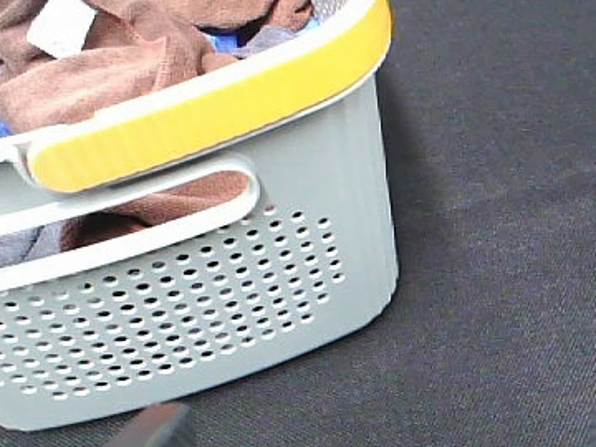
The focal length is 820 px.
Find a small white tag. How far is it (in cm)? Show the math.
Position in the image: (57, 32)
Edges: (46, 52), (81, 0)
Span in pixels = sqrt((81 - 46)^2 + (52 - 0)^2) = 63 px
Physical span: about 3.4 cm
Depth = focal length * physical span / span in pixels = 820 * 3.4 / 63 = 44.3 cm
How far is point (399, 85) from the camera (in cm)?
57.1
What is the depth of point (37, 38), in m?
0.437
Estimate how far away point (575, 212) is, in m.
0.477
